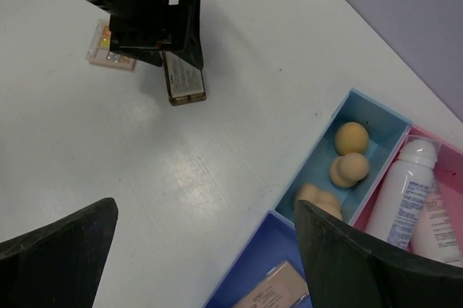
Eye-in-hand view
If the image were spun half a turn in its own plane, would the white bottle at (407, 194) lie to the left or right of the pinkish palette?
left
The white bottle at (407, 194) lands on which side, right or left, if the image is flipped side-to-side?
left
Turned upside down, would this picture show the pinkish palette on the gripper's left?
yes
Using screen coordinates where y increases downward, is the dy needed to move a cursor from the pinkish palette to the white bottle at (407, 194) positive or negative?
negative
